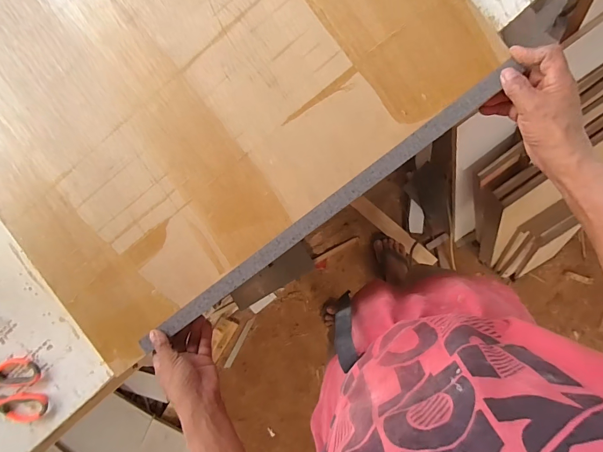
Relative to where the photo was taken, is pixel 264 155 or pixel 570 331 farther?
pixel 570 331

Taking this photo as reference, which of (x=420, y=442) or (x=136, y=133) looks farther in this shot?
(x=136, y=133)

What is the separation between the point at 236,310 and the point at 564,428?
117.6 centimetres

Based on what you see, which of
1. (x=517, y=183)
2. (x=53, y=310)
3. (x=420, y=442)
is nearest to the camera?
(x=420, y=442)

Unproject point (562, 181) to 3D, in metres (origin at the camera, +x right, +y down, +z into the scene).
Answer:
(0.268, -0.046, 0.364)

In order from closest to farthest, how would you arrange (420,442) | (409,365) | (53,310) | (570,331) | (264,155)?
(420,442), (409,365), (264,155), (53,310), (570,331)

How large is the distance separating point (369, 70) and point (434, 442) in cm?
38.1

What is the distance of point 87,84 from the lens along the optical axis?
18.68 inches

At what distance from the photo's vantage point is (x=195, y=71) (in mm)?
457

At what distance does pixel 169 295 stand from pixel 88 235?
0.456ft

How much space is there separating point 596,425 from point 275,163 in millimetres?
372

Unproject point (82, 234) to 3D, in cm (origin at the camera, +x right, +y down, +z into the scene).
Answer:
(-30.2, 1.2, 49.0)

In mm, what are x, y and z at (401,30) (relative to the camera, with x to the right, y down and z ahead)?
(117, -230, 418)

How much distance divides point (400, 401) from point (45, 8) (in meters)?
0.631

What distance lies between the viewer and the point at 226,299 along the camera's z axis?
1.267 meters

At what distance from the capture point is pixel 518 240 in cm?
91.9

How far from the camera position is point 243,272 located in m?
0.466

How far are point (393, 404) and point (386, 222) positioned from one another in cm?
96.2

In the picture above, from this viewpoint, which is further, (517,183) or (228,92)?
(517,183)

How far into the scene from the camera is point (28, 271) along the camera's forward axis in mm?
525

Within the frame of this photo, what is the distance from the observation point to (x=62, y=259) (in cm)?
50.1

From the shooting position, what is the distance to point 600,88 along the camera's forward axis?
2.044 ft

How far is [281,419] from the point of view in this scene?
51.56 inches
